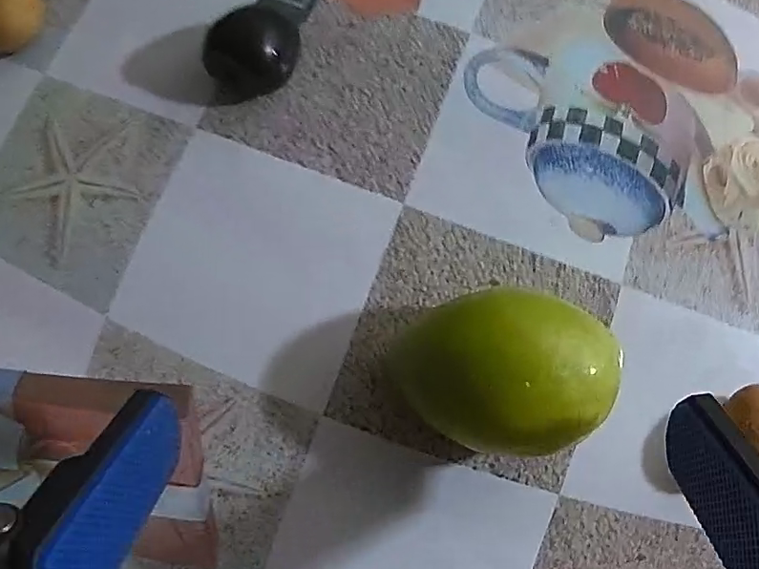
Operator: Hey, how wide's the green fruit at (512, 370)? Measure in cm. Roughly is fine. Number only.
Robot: 4
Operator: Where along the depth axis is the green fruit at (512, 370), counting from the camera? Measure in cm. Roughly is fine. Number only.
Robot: 12
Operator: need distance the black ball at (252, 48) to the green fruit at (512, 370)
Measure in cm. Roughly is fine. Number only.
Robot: 11
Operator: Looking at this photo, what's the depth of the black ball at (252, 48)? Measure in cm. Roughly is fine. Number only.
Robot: 15
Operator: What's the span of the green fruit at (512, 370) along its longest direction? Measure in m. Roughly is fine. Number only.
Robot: 0.05
